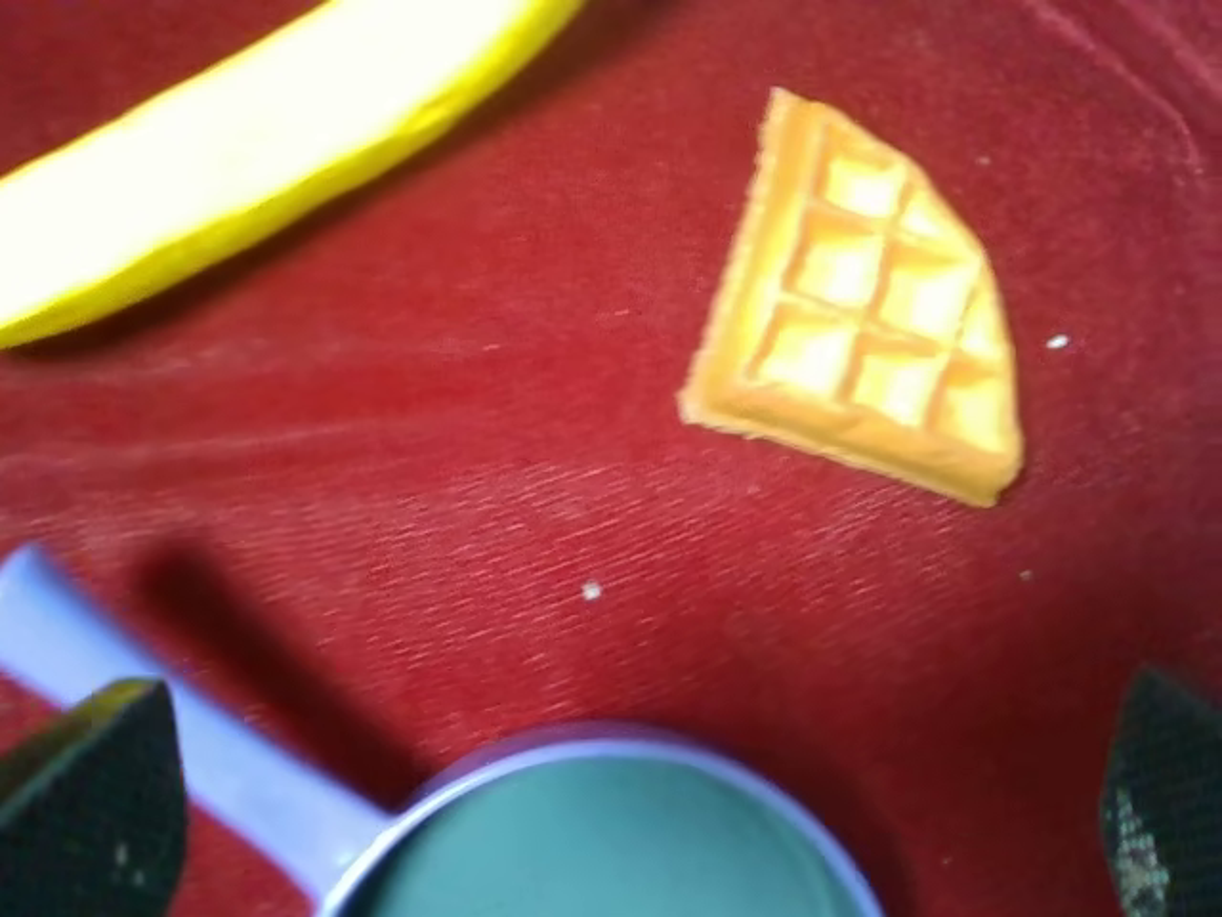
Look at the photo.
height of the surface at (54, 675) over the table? 54 mm
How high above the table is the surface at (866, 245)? 32 mm
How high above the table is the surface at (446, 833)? 0 mm
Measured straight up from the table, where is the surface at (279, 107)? 29 mm
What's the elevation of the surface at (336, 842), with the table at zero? 39 mm
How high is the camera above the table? 299 mm
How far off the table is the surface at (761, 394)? 32 mm
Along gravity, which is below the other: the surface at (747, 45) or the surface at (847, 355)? The surface at (747, 45)
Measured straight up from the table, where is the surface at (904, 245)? 33 mm
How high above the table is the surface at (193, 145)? 32 mm
